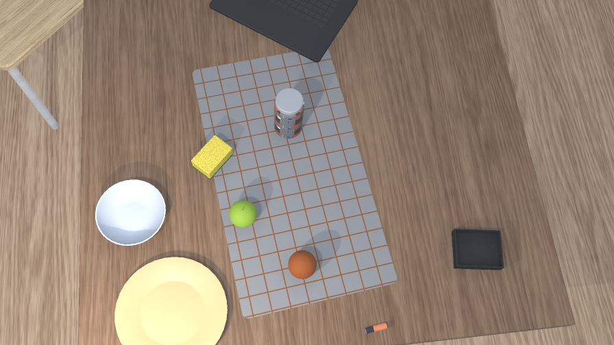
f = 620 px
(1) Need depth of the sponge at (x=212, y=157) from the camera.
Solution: Close to 1.52 m.
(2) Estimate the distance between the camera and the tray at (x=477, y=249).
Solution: It's 1.51 m away.
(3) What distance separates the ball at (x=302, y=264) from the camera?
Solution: I'd say 1.41 m.
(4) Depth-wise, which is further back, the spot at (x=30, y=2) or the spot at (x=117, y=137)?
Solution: I'd go with the spot at (x=30, y=2).
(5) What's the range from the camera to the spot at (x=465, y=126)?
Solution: It's roughly 1.63 m from the lens.
